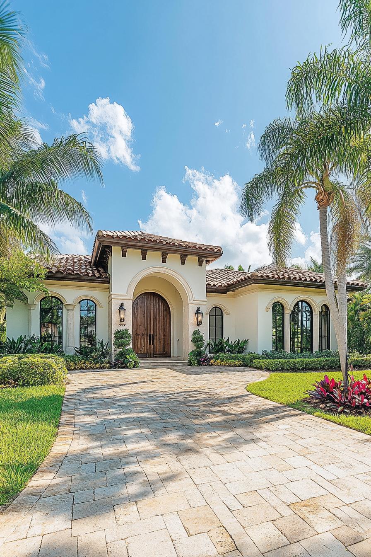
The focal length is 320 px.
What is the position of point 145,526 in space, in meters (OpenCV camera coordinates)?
(-0.34, 2.08, 2.71)

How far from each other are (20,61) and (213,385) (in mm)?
10483

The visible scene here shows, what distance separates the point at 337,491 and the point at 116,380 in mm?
7736

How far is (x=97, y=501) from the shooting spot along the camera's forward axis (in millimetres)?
3109

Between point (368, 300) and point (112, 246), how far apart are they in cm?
1457

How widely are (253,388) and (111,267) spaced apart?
8026mm

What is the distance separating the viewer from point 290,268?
2184cm

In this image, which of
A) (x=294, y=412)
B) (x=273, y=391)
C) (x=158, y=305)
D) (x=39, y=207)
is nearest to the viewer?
(x=294, y=412)

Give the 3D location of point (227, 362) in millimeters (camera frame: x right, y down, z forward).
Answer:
(1890, 3753, 14461)

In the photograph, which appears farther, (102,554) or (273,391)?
(273,391)

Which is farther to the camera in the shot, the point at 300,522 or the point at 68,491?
the point at 68,491

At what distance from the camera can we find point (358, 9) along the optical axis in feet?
23.4

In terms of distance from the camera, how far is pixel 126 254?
46.2 ft

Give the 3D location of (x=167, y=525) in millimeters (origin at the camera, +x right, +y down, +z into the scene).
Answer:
(-149, 2086, 2715)

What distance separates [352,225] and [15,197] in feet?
34.6

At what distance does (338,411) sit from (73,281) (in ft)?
38.7

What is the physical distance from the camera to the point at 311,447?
4.50 metres

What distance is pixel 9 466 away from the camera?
3.79 metres

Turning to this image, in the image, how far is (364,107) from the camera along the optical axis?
6703 millimetres

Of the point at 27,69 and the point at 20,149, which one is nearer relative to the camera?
the point at 27,69

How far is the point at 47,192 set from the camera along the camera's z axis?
11.0 metres

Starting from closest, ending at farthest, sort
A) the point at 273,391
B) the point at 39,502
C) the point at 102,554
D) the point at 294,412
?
the point at 102,554 → the point at 39,502 → the point at 294,412 → the point at 273,391

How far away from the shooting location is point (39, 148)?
11484 millimetres
